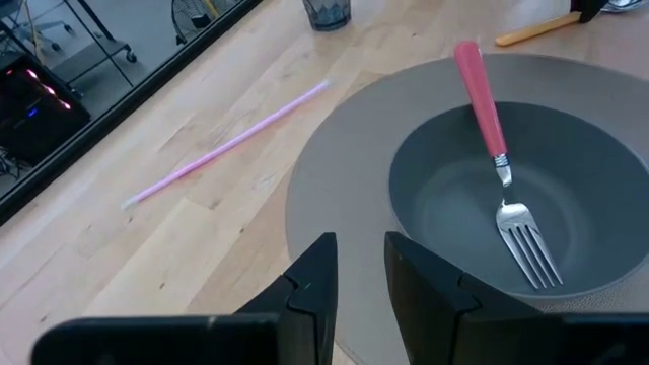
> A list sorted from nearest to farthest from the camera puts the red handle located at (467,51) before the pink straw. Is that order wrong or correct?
Correct.
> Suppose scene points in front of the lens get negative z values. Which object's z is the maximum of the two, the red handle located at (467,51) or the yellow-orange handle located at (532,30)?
The red handle.
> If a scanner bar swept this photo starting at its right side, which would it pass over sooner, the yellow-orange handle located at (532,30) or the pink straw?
The yellow-orange handle.
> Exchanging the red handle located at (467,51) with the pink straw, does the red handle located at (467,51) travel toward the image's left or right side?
Left.
